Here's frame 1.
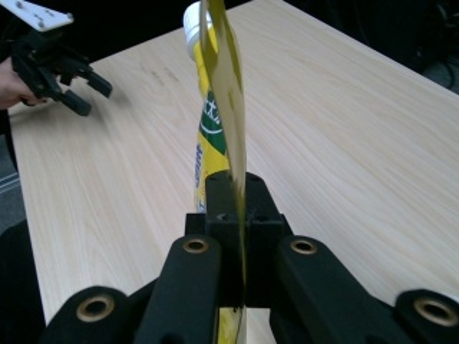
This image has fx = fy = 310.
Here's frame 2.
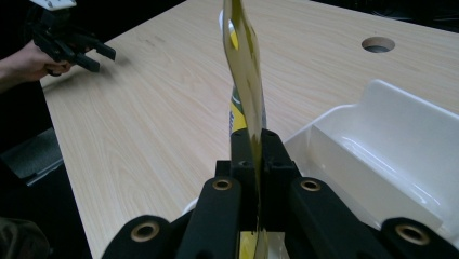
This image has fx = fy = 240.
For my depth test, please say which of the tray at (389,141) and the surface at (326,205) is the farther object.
The tray at (389,141).
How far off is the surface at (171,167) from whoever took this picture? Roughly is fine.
323 millimetres.
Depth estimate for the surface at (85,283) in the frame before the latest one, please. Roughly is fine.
329 millimetres.
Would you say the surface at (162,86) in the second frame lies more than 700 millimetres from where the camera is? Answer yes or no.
No.
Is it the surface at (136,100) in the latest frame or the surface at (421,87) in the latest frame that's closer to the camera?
The surface at (421,87) in the latest frame.
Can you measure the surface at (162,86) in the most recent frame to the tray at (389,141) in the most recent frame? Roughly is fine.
371 millimetres.
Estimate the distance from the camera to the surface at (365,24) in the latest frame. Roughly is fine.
441 millimetres.
